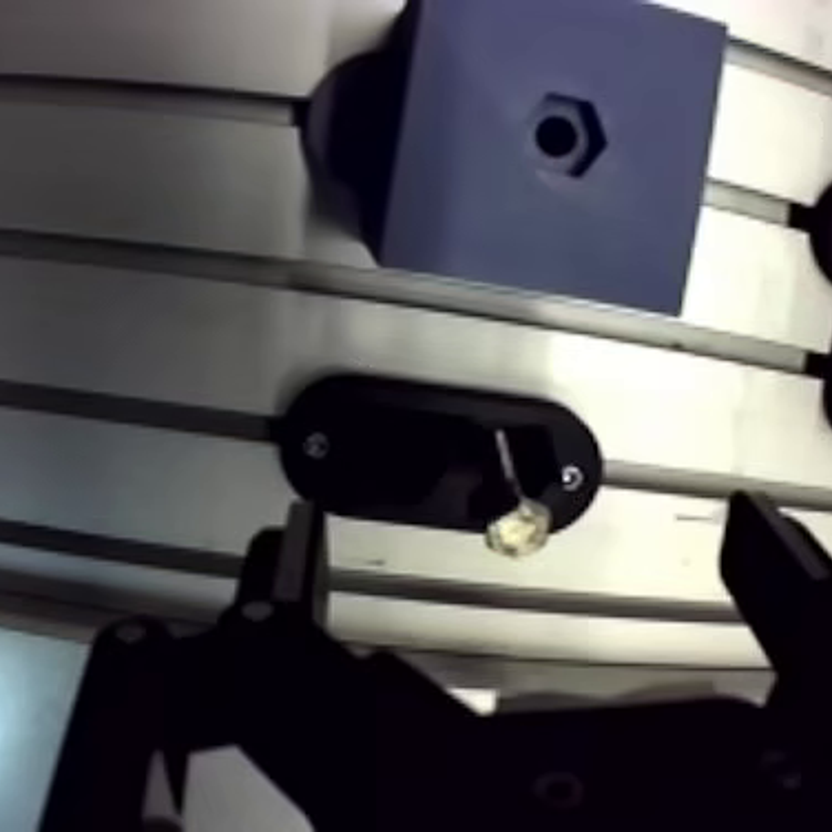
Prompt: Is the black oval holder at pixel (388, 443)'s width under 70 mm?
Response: Yep

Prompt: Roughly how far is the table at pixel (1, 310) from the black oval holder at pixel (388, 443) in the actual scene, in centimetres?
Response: Roughly 13.2 cm

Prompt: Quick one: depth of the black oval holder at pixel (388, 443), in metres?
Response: Roughly 0.264 m

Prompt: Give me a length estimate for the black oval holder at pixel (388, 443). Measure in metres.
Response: Roughly 0.105 m

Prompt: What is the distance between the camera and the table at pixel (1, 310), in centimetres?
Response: Roughly 25.4 cm

